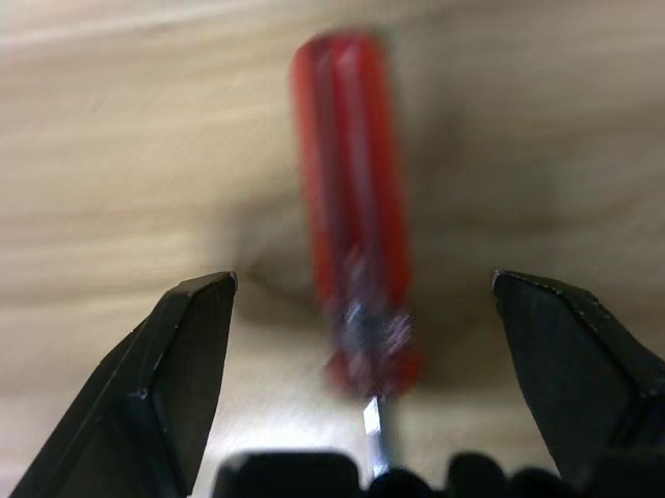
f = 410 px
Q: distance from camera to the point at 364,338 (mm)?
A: 92 mm.
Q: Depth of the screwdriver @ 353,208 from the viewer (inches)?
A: 4 in.
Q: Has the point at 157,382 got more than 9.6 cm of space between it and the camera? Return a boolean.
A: False
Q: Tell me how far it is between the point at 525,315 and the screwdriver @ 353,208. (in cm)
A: 4 cm.
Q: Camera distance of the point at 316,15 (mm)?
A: 108 mm.
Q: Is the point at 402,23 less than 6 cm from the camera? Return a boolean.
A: False
